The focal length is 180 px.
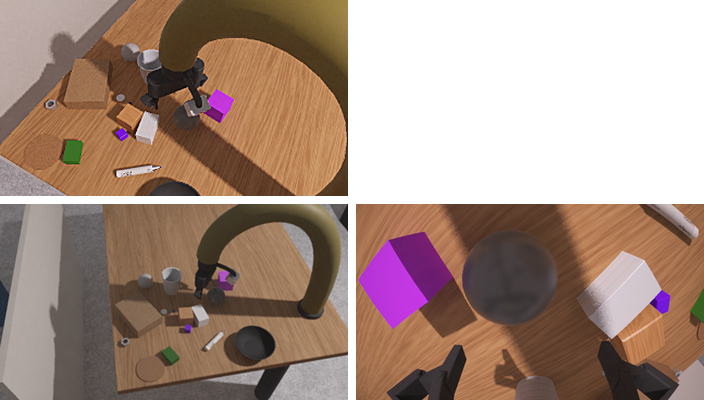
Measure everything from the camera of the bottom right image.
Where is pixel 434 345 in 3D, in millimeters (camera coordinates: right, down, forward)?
(-117, 53, 190)

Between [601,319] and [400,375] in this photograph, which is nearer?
[601,319]

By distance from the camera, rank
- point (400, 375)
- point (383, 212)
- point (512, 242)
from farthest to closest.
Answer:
1. point (400, 375)
2. point (383, 212)
3. point (512, 242)

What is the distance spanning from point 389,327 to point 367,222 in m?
0.133

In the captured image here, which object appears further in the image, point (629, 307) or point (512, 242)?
point (629, 307)

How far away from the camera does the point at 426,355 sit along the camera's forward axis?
19.8cm

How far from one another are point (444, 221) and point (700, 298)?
33.4cm

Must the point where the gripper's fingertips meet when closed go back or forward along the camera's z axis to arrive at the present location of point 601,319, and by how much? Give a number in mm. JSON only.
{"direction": "forward", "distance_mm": 23}

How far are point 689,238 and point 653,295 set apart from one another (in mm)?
109

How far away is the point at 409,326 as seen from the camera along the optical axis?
0.582 feet

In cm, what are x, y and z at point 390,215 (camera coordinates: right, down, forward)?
(-13.8, -8.6, 12.1)

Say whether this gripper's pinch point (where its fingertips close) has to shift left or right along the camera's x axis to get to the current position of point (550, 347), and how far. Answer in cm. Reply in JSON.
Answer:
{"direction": "right", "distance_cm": 2.1}

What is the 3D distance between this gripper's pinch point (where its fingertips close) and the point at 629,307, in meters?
0.090

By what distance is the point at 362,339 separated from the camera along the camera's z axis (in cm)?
18.6

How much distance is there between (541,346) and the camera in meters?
0.194

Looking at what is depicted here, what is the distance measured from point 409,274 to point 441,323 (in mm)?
90

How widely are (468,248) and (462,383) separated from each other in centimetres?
18.7

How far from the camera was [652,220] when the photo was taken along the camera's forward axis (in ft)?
0.442

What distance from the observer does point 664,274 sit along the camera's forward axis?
0.161 m

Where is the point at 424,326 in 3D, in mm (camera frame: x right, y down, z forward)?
(-122, 29, 178)

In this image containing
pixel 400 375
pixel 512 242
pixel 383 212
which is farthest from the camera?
pixel 400 375

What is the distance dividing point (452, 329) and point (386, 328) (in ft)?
0.345

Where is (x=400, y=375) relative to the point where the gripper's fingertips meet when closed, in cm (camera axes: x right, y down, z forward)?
(-21.5, 8.7, 10.4)

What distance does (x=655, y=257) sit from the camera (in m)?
0.152

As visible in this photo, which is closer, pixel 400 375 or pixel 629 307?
pixel 629 307

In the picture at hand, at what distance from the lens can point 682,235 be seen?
0.458ft

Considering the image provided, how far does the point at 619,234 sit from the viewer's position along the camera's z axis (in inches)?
5.60
